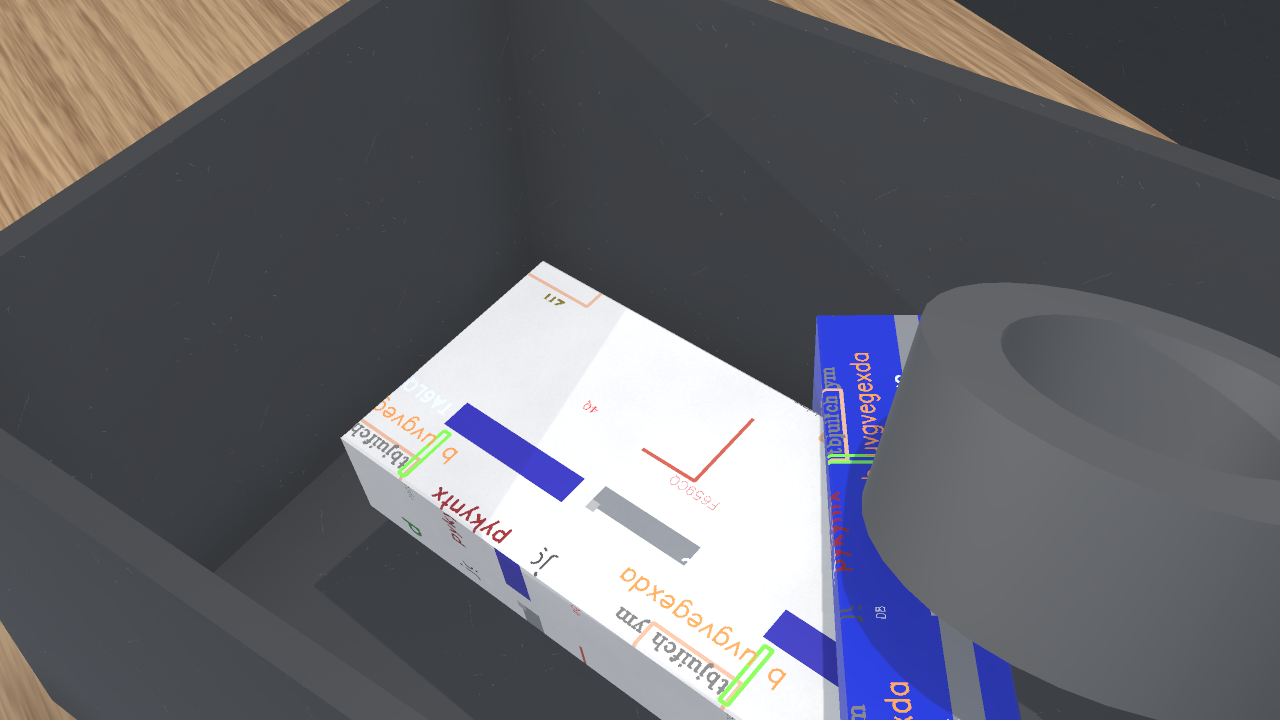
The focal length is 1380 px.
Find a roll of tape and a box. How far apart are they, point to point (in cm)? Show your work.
Roll of tape: at (1086, 506), depth ≈ 26.6 cm
Box: at (621, 500), depth ≈ 37.9 cm
Difference across the image ≈ 9.2 cm
Depth difference = 37.9 − 26.6 = 11.3 cm
Total distance = √(difference across the image² + depth difference²) = √(9.2² + 11.3²) = 14.6 cm
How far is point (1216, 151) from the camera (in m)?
2.143
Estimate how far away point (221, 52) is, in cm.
72.2
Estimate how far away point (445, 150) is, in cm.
50.2
